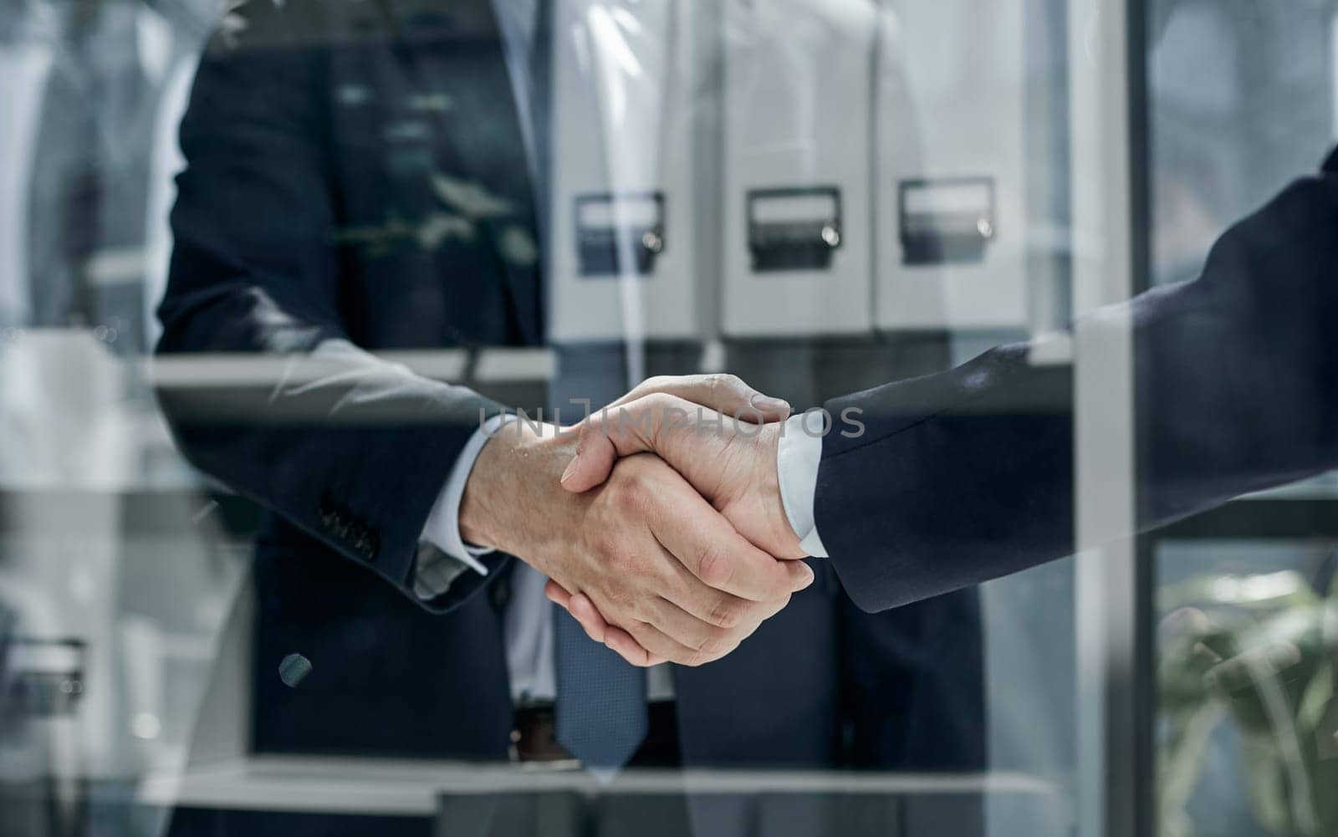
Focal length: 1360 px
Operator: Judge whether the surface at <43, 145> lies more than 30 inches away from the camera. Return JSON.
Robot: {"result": true}
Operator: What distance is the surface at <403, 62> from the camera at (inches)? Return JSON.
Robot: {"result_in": 36.3}
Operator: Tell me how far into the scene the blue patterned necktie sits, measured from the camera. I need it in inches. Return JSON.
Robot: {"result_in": 33.9}
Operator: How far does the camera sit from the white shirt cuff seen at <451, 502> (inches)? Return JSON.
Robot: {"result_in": 32.7}
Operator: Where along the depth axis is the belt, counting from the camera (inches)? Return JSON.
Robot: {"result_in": 35.4}
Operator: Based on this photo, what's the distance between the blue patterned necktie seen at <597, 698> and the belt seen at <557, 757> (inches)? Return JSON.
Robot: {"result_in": 2.6}
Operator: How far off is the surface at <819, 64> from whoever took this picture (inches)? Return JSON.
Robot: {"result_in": 35.1}
